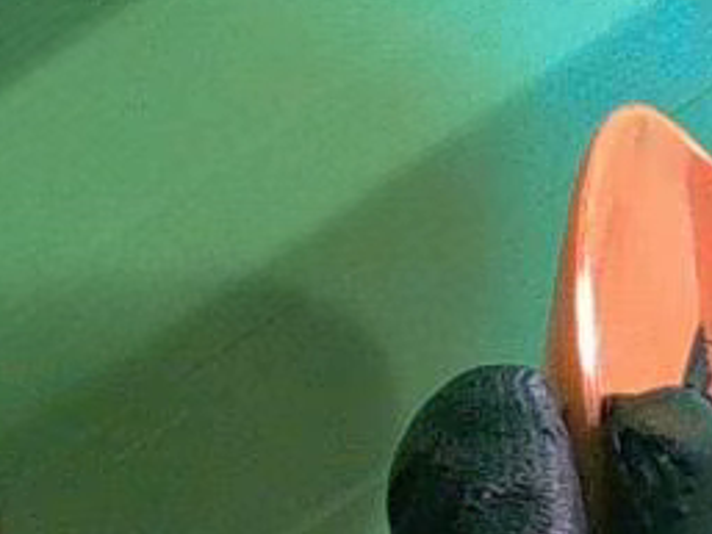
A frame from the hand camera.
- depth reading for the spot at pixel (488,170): 35.1 centimetres
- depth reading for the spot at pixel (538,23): 33.5 centimetres
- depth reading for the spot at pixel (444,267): 36.1 centimetres
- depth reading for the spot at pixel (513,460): 7.1 centimetres
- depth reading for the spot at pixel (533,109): 34.6 centimetres
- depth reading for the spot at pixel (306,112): 33.1 centimetres
